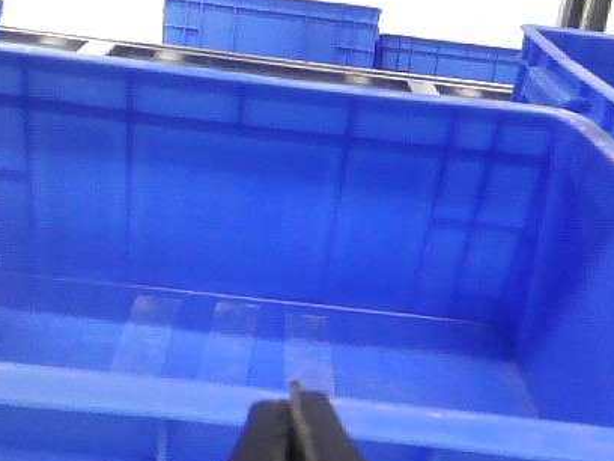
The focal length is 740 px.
the blue box at 206,399 z distance from camera (inches):
7
point 182,11 distance from the blue box at 206,399 (inches):
54
viewer distance to point 134,359 (inches):
18
distance from camera to point 313,216 (inches):
20
farther target (point 182,11, point 578,232):
point 182,11
depth at point 408,44 (inches):
68
shallower of point 274,62 and point 452,119:
point 452,119
